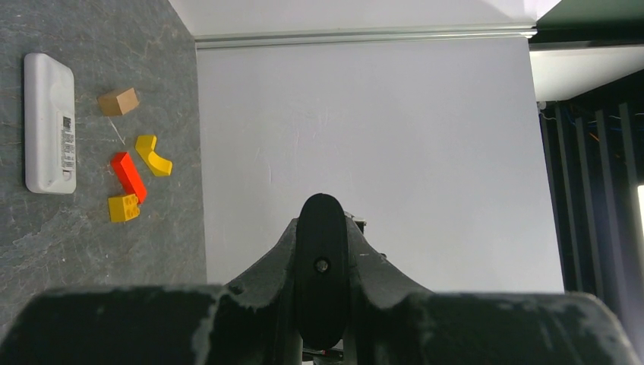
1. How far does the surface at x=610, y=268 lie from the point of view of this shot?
It's roughly 1925 millimeters from the lens.
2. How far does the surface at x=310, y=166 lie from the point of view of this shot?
It's roughly 861 millimeters from the lens.
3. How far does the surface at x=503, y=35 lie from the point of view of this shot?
It's roughly 905 millimeters from the lens.
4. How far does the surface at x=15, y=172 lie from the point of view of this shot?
It's roughly 285 millimeters from the lens.
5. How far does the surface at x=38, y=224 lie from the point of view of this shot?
It's roughly 304 millimeters from the lens.
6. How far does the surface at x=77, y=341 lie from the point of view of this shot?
It's roughly 31 millimeters from the lens.
